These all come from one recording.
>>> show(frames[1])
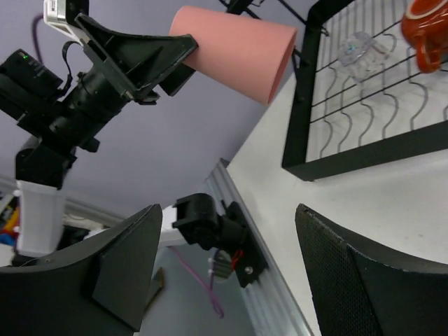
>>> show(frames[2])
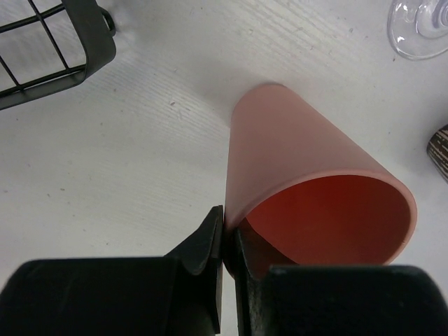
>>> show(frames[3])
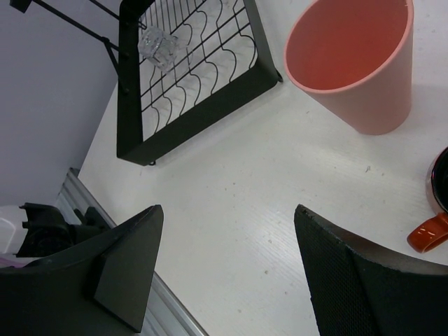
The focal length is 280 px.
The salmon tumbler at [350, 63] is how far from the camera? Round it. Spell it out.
twenty-six centimetres

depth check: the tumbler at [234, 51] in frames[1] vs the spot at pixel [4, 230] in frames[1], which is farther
the spot at pixel [4, 230] in frames[1]

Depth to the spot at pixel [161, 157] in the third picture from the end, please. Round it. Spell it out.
seventy-five centimetres

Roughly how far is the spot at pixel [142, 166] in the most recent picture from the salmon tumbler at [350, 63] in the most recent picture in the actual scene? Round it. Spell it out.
forty centimetres

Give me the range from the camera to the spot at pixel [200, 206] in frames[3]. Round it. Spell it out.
forty-one centimetres

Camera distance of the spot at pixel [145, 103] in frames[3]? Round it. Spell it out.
fifty-four centimetres

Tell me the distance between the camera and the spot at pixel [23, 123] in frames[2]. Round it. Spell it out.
twenty-one centimetres

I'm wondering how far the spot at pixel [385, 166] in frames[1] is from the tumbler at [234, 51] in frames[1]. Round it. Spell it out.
twenty-six centimetres

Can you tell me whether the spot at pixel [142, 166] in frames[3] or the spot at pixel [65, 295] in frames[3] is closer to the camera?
the spot at pixel [65, 295] in frames[3]

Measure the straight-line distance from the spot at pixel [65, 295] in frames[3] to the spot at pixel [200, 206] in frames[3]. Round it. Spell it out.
thirty-five centimetres

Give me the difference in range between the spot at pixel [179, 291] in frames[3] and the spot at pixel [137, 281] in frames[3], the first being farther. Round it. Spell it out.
twenty-nine centimetres

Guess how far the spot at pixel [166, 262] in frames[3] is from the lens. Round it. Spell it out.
forty-three centimetres

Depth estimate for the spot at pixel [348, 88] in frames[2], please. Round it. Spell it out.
twenty-two centimetres

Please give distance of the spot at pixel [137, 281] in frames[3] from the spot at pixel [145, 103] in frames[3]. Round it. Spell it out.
forty-eight centimetres

